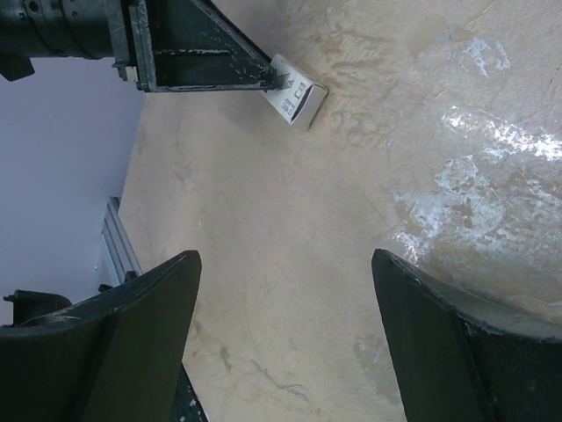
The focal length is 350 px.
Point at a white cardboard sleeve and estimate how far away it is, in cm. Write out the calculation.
Pixel: (301, 96)
Opposite edges: (278, 111), (305, 73)
Apparent size = √((305 − 278)² + (111 − 73)²) = 47 px
Physical size ≈ 3.1 cm
Distance = focal length × physical size ÷ apparent size = 350 × 3.1 ÷ 47 = 23.1 cm
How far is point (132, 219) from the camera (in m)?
0.541
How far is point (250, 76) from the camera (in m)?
0.232
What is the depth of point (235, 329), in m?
0.295
